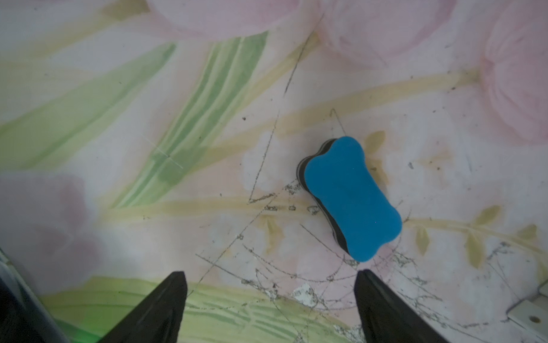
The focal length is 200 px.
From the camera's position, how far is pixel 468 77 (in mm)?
146

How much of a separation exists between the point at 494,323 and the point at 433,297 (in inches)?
2.66

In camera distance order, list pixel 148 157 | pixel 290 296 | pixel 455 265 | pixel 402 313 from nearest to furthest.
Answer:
pixel 402 313
pixel 148 157
pixel 290 296
pixel 455 265

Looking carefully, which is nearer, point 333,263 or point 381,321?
point 381,321

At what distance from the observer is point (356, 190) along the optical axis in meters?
0.12

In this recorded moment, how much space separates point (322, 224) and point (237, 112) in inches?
3.55

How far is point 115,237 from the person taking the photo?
119 mm

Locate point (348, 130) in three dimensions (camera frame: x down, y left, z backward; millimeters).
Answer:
(-26, -50, -136)

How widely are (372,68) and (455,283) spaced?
0.561 ft

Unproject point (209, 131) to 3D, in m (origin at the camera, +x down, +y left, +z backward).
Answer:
(-0.023, 0.039, -0.121)

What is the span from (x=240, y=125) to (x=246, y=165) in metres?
0.02

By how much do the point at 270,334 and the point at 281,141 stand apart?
0.13 m

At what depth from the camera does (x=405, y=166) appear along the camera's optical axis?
146 millimetres

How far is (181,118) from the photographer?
11.8 cm

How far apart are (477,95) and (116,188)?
9.92 inches

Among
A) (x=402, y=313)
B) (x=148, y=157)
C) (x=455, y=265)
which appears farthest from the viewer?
(x=455, y=265)

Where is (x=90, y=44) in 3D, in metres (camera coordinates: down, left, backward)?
(-0.064, 0.100, -0.106)

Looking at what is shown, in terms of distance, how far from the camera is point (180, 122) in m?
0.12

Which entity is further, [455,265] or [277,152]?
[455,265]

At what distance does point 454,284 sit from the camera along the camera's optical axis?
0.539 feet

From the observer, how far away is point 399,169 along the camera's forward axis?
14.6 centimetres

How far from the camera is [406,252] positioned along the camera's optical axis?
0.15 m

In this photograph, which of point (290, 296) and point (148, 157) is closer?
point (148, 157)
